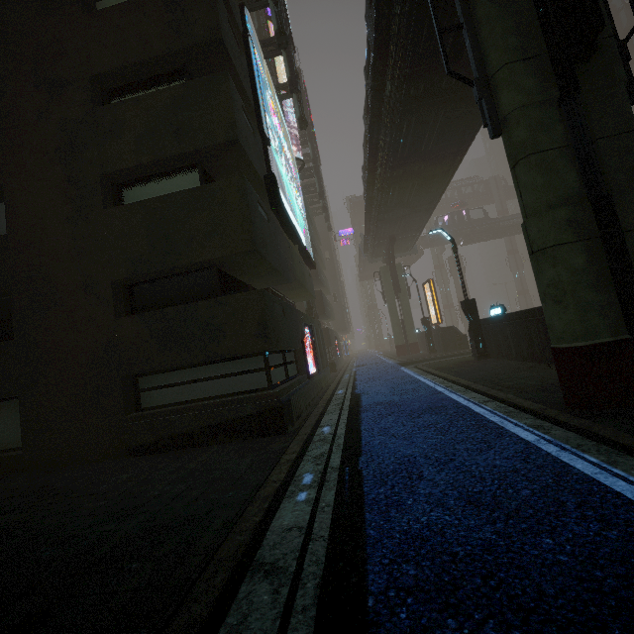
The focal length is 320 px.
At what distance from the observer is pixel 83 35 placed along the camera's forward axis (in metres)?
9.14

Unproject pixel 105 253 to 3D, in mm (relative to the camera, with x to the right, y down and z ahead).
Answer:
(-5624, -1699, 8430)

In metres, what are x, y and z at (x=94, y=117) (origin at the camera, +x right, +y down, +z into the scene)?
(-6.21, -5.57, 8.85)

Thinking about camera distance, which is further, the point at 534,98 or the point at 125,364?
the point at 125,364

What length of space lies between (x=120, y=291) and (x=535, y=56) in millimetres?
10668

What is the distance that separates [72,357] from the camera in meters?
8.29

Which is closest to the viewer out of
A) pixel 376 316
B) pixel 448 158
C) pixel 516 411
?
pixel 516 411

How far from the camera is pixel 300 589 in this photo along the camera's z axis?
8.08 feet

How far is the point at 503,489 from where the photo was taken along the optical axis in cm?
339

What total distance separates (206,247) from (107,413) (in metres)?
4.90

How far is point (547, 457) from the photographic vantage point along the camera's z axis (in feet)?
13.0

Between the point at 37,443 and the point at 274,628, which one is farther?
the point at 37,443

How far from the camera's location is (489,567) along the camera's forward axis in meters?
2.35

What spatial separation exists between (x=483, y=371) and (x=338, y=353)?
1931 cm

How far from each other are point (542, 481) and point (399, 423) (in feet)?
11.2

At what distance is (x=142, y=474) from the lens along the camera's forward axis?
6203mm

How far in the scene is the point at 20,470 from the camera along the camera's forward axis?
26.9 ft

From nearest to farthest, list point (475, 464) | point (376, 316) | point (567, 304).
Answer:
1. point (475, 464)
2. point (567, 304)
3. point (376, 316)

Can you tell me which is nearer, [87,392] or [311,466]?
[311,466]

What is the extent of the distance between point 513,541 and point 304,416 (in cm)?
685

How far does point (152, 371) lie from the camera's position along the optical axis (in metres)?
8.39

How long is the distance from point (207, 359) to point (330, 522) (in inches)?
213

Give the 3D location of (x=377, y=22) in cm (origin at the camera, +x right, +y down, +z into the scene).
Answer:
(196, -950, 1022)
